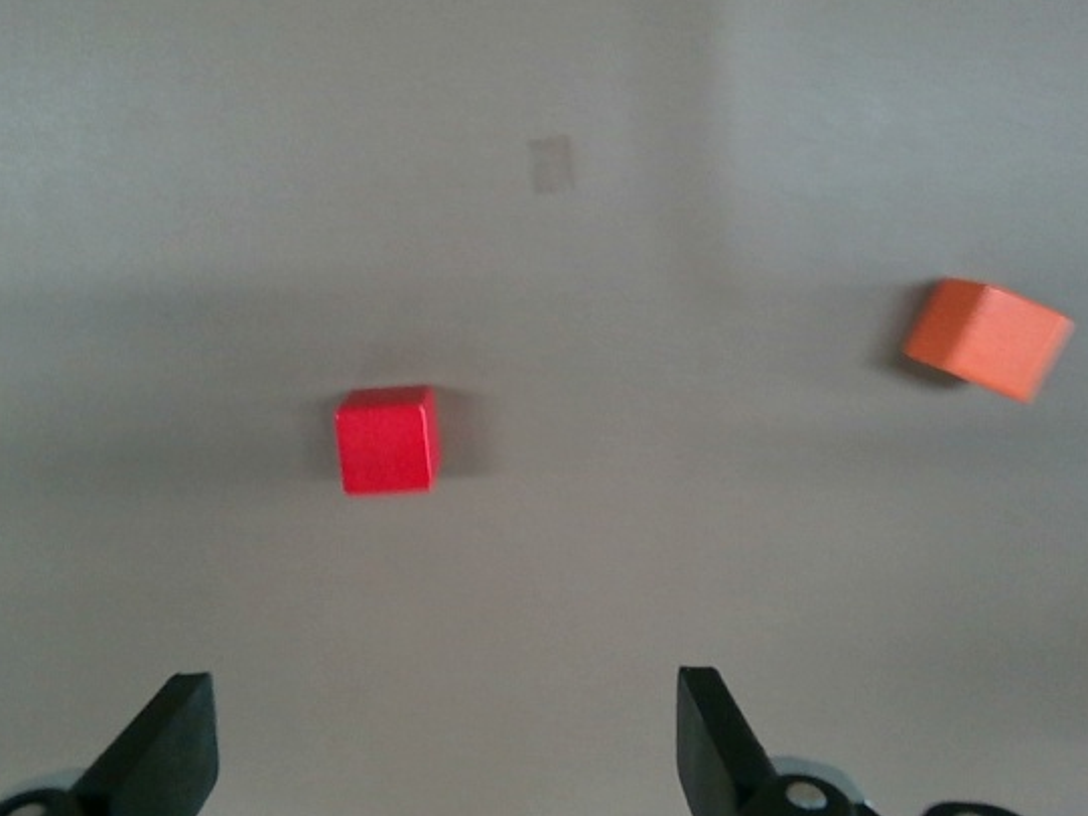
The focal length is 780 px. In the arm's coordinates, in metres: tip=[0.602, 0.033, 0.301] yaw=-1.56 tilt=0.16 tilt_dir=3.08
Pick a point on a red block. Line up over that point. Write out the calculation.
Red block: at (387, 432)
Where the gripper would land: (487, 367)
Error right in the image ≈ -0.053 m
Error up in the image ≈ -0.023 m
Image right, in the arm's axes = (cos(yaw), sin(yaw)) = (cos(-1.56), sin(-1.56)) = (0.011, -1.000)
Image up, in the arm's axes = (-sin(yaw), cos(yaw)) = (1.000, 0.011)
Move = error right × image right + error up × image up = -0.053 × (0.011, -1.000) + (-0.023) × (1.000, 0.011) = (-0.024, 0.053) m
New position = tip + move = (0.602, 0.033) + (-0.024, 0.053) = (0.578, 0.086) m
Length of the move = √((-0.024)² + 0.053²) = 0.058 m
Lined up already (within 0.02 m)? 0.058 ≥ 0.02, so no
